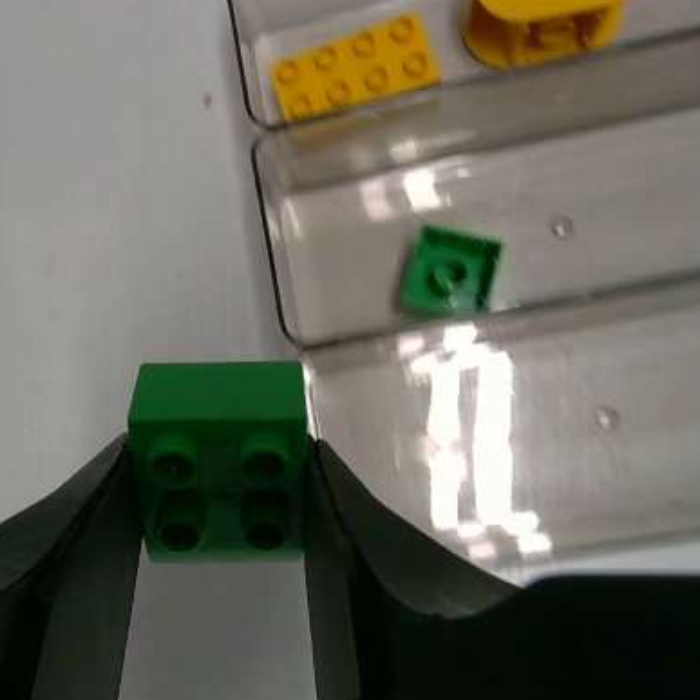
(1) Grasp planning: width of the held green lego at pixel 217,422, in centimeters? Round it.
Solution: About 3 cm
(2) Longest side of the flat yellow-orange lego at pixel 357,62 — how long, in centimeters? Round it.
Solution: About 6 cm
(3) how far apart the held green lego at pixel 217,422 and the flat yellow-orange lego at pixel 357,62
I need it in centimeters. Round it.
Solution: About 22 cm
